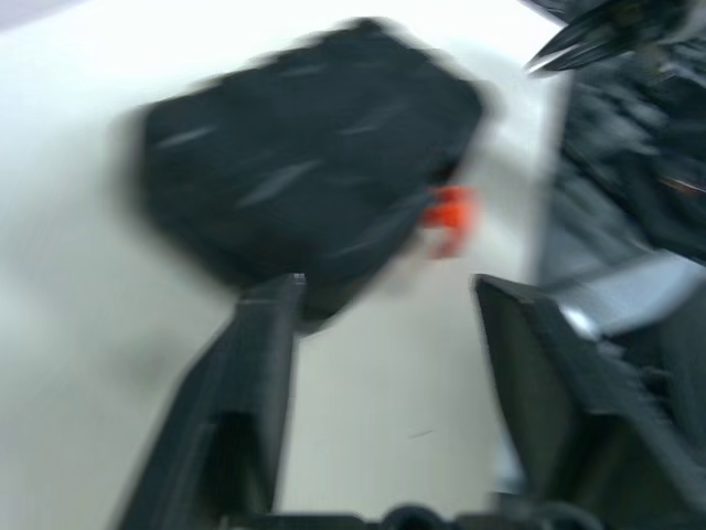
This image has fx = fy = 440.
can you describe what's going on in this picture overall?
it's a blurry view from a gripper, with its two dark fingers reaching in from the bottom over a pale surface. a big black item that looks like a bag or pouch lies on the surface, with a small bright orange-red thing beside it. there's a jumble of dark stuff along the right side.
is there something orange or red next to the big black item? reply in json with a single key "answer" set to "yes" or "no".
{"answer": "yes"}
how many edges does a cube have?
a cube has 12 edges.
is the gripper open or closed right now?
it's open, with a clear gap between the fingers.
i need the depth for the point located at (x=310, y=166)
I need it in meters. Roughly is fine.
I'd say 0.23 m.
